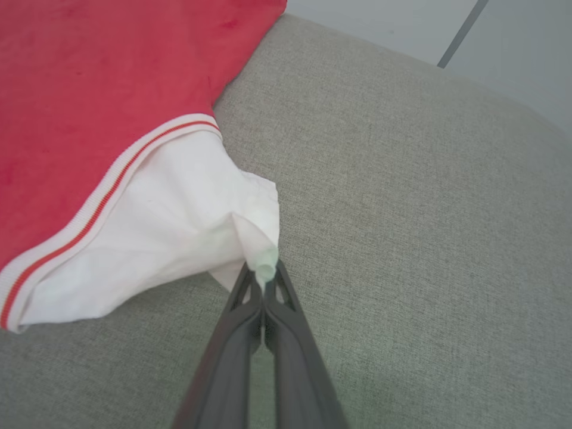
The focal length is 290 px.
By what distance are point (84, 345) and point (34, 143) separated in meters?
0.11

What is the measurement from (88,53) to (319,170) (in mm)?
180

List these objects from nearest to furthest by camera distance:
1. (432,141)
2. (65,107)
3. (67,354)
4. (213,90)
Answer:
(67,354), (65,107), (213,90), (432,141)

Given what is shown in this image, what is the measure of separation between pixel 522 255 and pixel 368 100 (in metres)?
0.17

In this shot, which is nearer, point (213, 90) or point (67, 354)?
point (67, 354)

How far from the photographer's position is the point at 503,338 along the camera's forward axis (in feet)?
0.60

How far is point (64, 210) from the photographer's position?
0.13 m

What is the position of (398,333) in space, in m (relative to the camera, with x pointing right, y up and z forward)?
(0.062, -0.066, 0.167)

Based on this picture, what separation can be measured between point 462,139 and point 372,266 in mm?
170

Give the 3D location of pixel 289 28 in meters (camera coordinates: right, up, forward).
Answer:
(0.004, 0.200, 0.315)

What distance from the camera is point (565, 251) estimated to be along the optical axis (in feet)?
0.78

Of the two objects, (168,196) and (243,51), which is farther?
(243,51)

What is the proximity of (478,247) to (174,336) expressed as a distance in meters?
0.20

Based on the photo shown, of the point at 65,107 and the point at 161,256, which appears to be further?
the point at 65,107

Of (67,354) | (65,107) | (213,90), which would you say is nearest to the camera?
(67,354)

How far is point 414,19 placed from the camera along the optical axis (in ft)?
1.63

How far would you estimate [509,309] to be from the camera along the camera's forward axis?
193 mm

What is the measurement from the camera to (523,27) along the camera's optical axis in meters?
0.52

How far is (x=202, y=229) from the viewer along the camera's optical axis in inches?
5.30

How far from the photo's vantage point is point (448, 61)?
56.3 cm

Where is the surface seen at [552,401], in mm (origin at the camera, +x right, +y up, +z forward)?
(151, -106, 171)

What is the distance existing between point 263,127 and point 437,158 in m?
0.14

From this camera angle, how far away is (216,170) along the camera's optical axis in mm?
155
